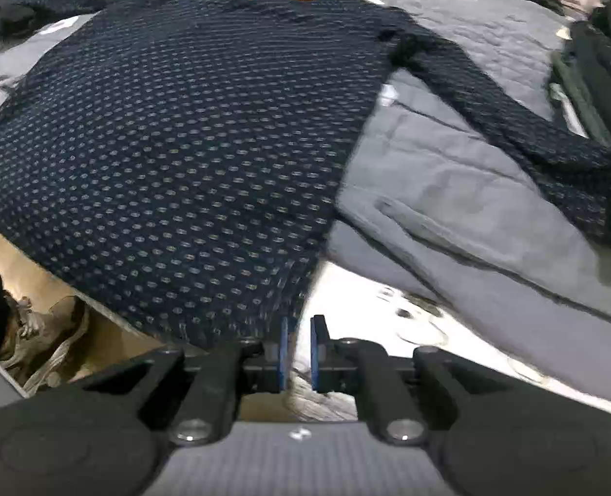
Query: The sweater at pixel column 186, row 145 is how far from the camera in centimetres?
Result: 30.6
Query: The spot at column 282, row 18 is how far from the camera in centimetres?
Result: 44.9
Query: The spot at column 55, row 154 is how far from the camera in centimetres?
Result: 29.5
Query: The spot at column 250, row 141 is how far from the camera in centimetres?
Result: 31.5
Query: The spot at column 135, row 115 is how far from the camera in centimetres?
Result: 32.0
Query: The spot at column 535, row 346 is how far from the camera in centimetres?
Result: 26.5
